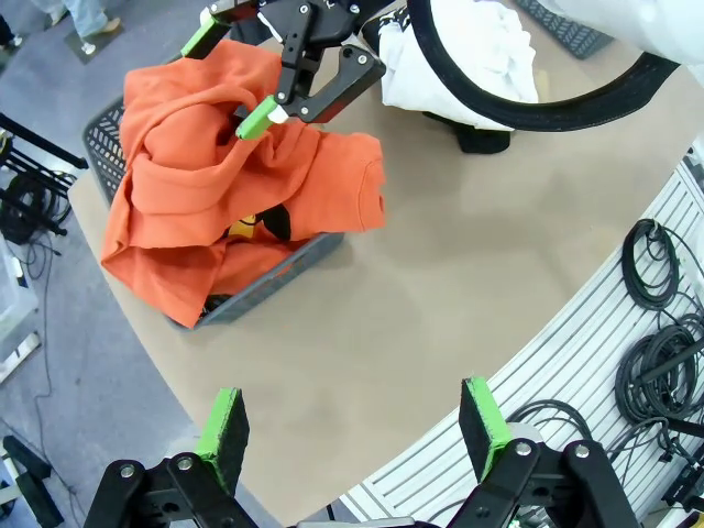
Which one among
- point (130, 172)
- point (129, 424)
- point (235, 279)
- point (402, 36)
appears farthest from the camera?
point (129, 424)

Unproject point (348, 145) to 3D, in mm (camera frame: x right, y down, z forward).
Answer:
(-3, -106, 343)

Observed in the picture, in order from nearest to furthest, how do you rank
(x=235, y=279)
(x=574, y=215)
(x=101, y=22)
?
(x=235, y=279) → (x=574, y=215) → (x=101, y=22)

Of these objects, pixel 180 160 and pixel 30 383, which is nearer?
pixel 180 160

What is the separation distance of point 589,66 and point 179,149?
27.31 inches

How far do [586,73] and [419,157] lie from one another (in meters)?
0.386

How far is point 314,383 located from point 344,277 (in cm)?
13.7

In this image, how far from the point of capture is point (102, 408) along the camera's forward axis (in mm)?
1281

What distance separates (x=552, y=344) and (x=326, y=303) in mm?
419

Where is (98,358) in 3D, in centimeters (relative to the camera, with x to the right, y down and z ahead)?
(-99.1, 36.3, 131.6)

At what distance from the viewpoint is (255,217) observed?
1.353ft

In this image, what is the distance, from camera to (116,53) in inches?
61.35

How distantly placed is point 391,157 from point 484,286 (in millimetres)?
212

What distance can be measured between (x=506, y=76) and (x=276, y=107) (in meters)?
0.355

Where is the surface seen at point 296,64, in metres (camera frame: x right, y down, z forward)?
(-0.032, -0.119, 0.214)

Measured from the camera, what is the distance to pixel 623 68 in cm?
57.7

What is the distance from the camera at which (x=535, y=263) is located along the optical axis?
1.659ft

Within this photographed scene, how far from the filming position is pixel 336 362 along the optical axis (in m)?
0.480

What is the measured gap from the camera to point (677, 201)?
68.1 cm

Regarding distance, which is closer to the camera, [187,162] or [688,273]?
[187,162]

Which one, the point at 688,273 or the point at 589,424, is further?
the point at 688,273

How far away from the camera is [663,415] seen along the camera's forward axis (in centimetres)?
55.6

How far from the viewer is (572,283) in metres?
0.502
